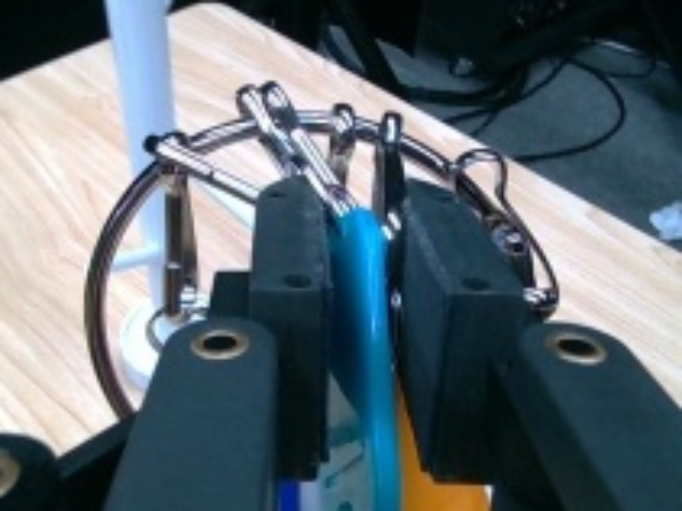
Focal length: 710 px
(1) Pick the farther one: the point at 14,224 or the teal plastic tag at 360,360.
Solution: the point at 14,224
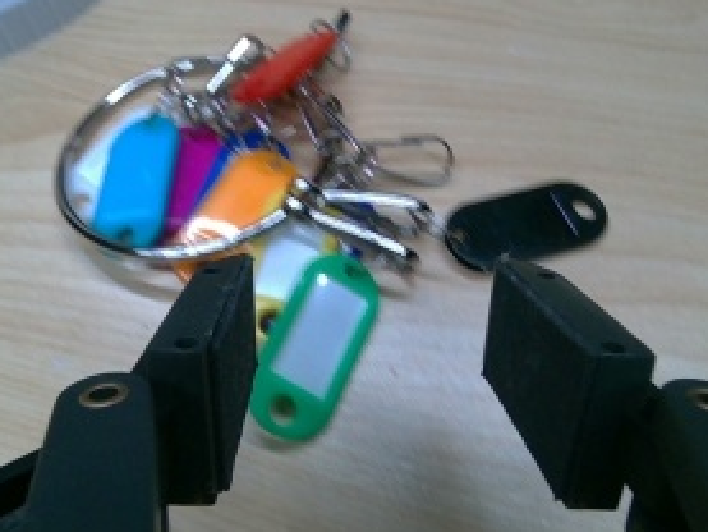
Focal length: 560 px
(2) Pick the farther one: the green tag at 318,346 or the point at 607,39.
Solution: the point at 607,39
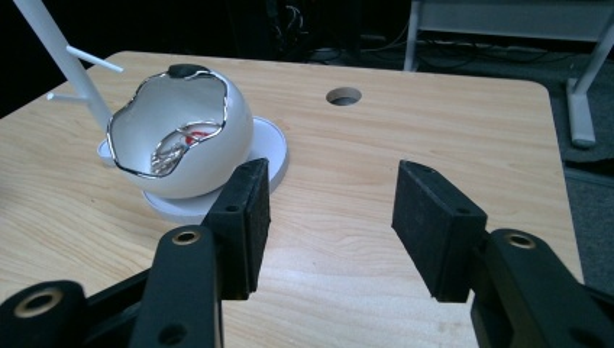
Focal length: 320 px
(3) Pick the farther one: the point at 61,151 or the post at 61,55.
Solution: the point at 61,151
